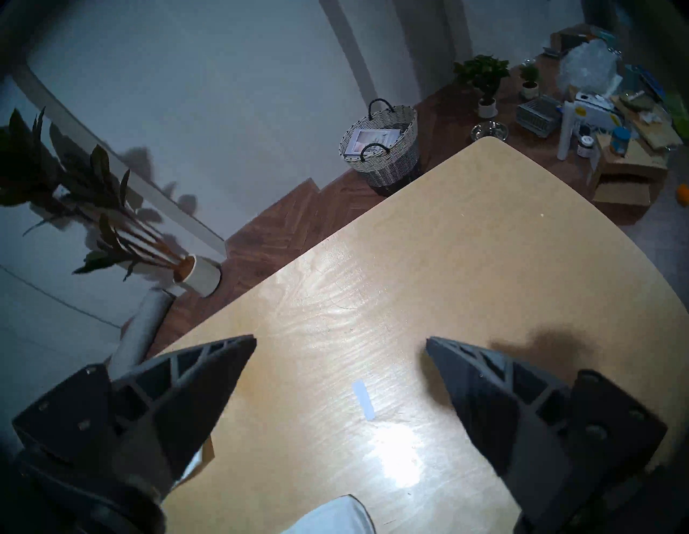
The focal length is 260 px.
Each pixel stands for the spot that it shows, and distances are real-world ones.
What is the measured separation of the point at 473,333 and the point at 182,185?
68.92 inches

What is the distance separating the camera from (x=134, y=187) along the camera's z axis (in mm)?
1262

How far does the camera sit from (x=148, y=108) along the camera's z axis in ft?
3.76

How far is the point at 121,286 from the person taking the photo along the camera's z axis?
5.722 feet

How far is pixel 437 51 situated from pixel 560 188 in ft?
5.90

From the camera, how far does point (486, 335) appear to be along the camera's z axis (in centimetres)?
26.5

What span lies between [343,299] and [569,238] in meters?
0.29

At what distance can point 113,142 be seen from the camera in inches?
45.98

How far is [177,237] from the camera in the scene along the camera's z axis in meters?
1.53

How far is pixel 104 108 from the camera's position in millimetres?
1034

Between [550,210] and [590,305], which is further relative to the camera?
[550,210]

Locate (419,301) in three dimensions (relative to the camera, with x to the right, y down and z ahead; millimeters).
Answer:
(96, 43, 313)

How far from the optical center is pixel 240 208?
5.817ft

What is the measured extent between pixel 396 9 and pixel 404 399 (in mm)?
1880

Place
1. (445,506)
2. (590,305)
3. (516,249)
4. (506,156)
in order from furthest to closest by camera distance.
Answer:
(506,156) → (516,249) → (590,305) → (445,506)

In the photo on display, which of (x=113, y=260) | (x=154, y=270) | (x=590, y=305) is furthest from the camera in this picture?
(x=154, y=270)

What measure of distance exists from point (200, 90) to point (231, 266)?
1.04 metres

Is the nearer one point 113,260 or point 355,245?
point 355,245

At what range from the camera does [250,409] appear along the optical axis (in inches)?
13.25

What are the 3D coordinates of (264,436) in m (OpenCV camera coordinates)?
(-0.096, 0.217, 0.311)

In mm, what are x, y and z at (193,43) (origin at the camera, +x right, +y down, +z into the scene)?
(-702, -1064, 1027)

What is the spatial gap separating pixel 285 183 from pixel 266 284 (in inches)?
58.85

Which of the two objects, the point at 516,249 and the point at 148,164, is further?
the point at 148,164
